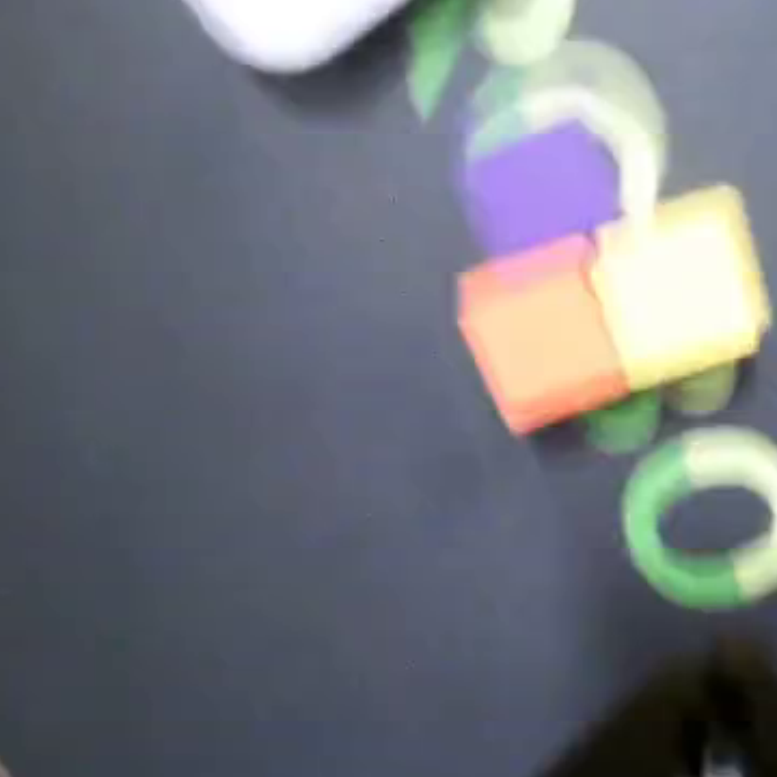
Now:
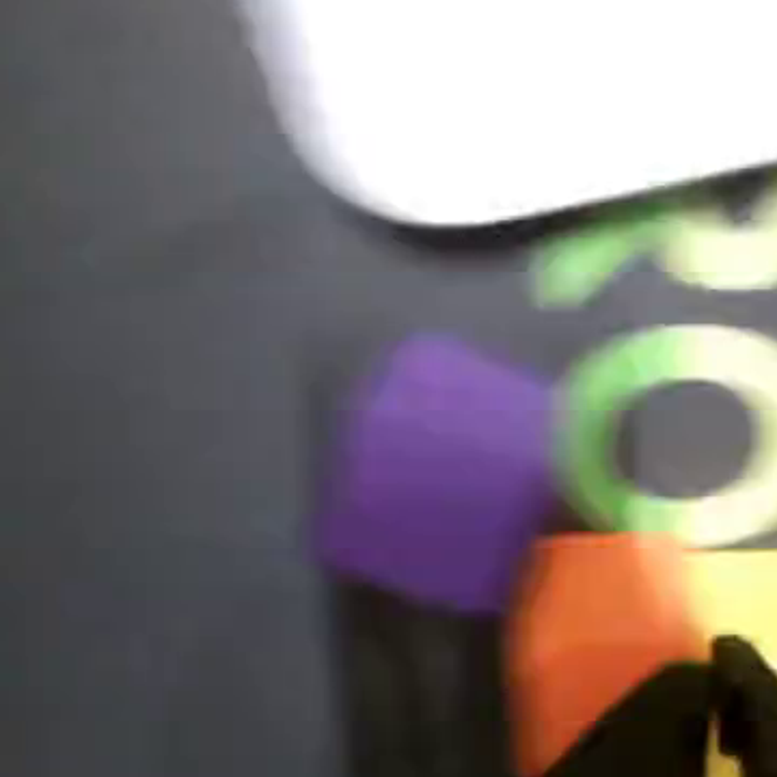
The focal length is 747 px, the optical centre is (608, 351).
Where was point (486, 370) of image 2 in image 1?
[390, 175]
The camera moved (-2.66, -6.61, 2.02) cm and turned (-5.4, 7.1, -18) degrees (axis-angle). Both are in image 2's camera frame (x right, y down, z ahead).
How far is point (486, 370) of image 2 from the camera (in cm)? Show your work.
In image 1: (390, 175)
Lens distortion: small
With the camera's turn undone = (390, 175) rotated by (5.4, -7.1, 18) degrees = (361, 12)
Parallax in y = 12 − 370 = -358 px
Pixels from centre = 12 − 351 = -339 px
Depth = (focal length × move down − pixels from centre × move ahead) ÷ parallax = (747 × (-6.61) − (-339) × 2.02) ÷ (-358) = (-4937.67 − (-684.78)) ÷ (-358) = -4252.89 ÷ (-358) = 11.9 cm
